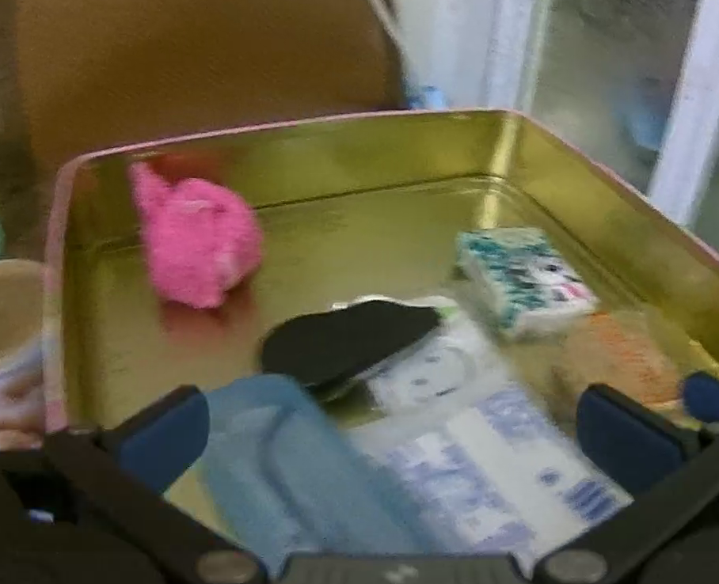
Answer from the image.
Measured from the camera, pixel (x=270, y=362) is 25.9 centimetres away.
From the camera's viewpoint, the closer of pixel (x=109, y=364) and pixel (x=238, y=146) is pixel (x=109, y=364).
Given pixel (x=206, y=142) and pixel (x=519, y=206), the farther one from the lens is pixel (x=519, y=206).
Pixel (x=58, y=470) sits 8.2 centimetres from the camera.
The picture puts pixel (x=484, y=58) at a depth of 60.5 centimetres.
